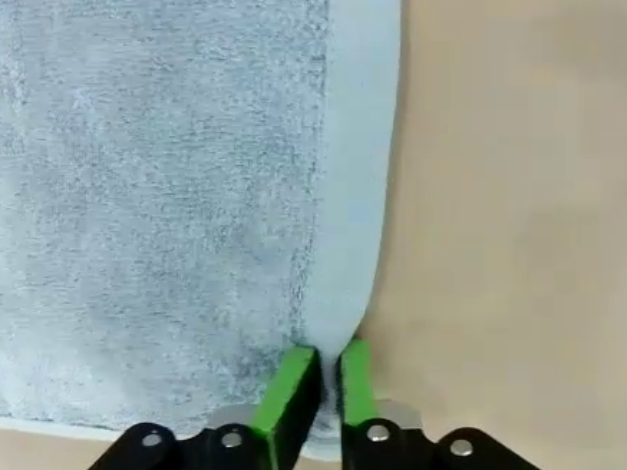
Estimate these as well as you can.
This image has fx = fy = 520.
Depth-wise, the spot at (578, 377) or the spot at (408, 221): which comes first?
the spot at (408, 221)

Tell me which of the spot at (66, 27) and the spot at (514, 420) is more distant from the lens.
the spot at (514, 420)

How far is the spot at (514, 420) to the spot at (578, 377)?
0.028 m

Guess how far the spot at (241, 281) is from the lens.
0.147 m

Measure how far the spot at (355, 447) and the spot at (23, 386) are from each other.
0.119 m

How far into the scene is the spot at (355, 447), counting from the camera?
0.100 m

